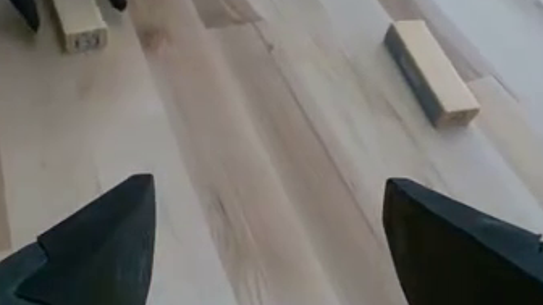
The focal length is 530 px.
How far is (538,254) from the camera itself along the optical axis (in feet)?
0.248

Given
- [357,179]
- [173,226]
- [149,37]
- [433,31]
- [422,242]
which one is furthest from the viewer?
[433,31]

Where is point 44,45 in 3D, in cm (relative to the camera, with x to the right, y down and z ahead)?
(-13.5, -6.3, 30.0)

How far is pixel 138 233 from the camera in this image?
9.0 centimetres

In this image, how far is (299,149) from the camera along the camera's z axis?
290 millimetres

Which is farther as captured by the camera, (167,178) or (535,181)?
(535,181)

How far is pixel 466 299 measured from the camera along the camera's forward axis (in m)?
0.081

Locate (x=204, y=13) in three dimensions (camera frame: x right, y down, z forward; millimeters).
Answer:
(-44, -92, 340)

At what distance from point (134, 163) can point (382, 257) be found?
0.129 metres

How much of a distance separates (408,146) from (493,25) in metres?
0.145

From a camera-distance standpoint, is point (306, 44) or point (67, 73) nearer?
point (67, 73)

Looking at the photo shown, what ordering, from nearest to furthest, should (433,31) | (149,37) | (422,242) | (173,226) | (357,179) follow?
(422,242), (173,226), (357,179), (149,37), (433,31)

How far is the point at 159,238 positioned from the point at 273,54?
5.59 inches

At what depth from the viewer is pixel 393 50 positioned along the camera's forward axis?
1.134 ft

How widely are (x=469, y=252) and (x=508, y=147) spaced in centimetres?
26.1

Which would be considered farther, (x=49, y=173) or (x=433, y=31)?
(x=433, y=31)

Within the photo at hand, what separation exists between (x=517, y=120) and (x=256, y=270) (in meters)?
0.193

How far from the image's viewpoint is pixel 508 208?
11.46 inches

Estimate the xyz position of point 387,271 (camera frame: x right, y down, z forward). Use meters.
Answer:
(0.053, 0.055, 0.257)

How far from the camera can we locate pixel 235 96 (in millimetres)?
303

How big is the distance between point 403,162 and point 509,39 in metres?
0.150

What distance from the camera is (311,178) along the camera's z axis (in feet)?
0.918

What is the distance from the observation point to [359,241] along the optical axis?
0.865 ft
